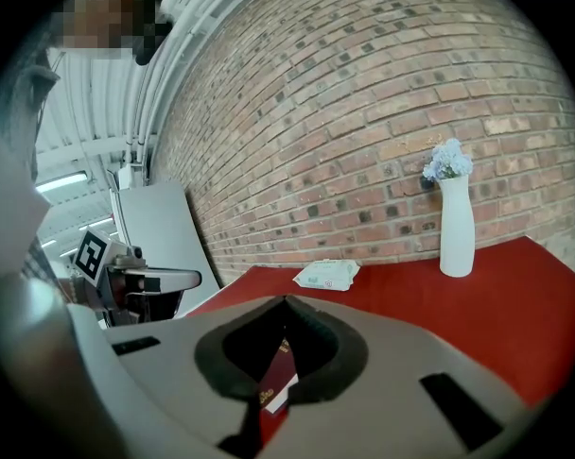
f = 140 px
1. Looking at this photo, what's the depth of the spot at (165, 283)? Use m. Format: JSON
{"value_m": 0.145}
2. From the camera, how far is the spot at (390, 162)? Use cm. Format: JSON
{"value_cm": 33.3}
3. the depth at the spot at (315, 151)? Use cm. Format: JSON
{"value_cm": 44.0}
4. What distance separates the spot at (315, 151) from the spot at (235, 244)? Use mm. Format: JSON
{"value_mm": 695}
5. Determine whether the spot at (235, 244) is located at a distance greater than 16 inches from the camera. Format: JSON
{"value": true}
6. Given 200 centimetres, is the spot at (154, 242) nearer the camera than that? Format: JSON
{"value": true}
